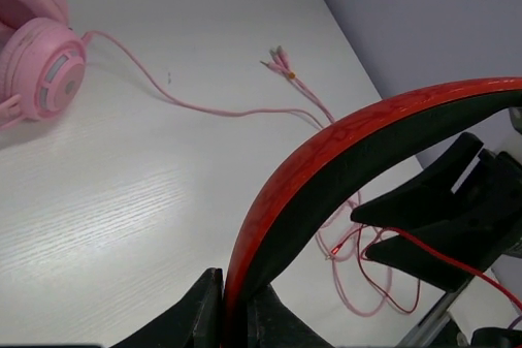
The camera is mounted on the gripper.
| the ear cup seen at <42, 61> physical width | 0.079 m. |
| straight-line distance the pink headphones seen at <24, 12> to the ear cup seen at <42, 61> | 0.085 m. |
